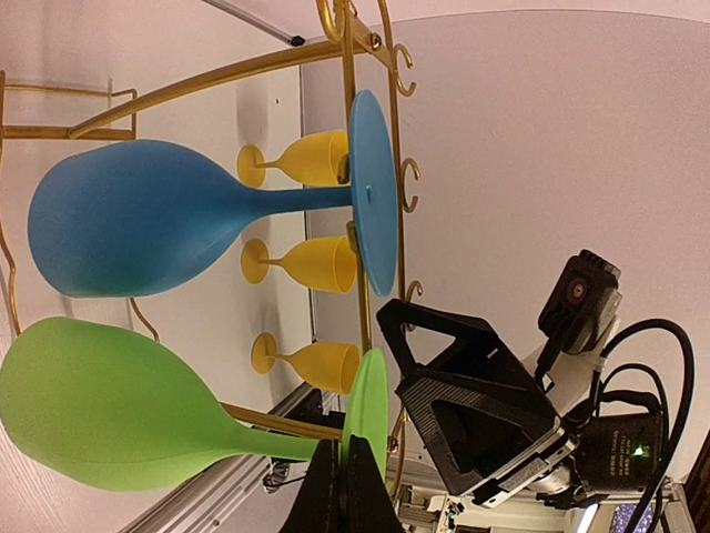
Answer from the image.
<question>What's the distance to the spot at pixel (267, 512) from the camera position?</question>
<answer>623 mm</answer>
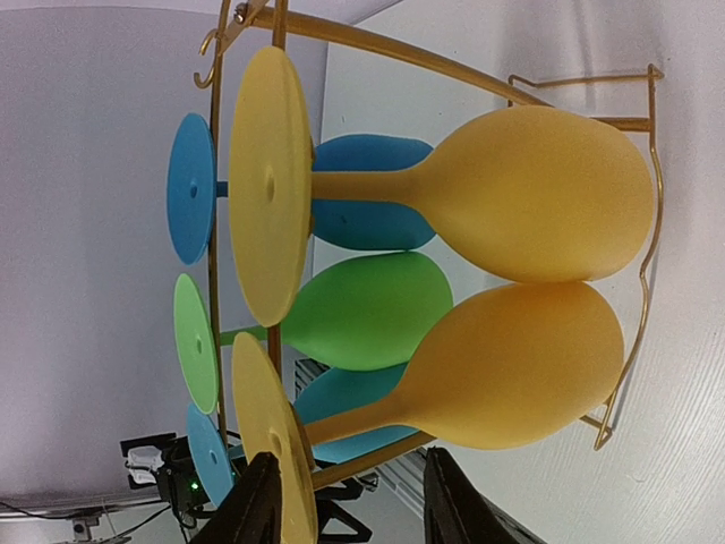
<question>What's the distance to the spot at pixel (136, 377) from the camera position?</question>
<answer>702 mm</answer>
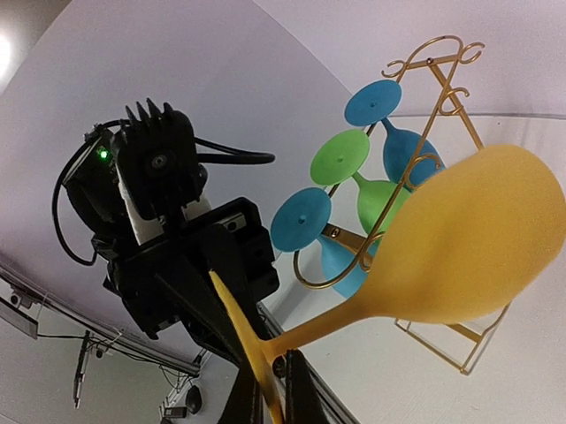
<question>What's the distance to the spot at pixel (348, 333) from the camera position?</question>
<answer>586 mm</answer>
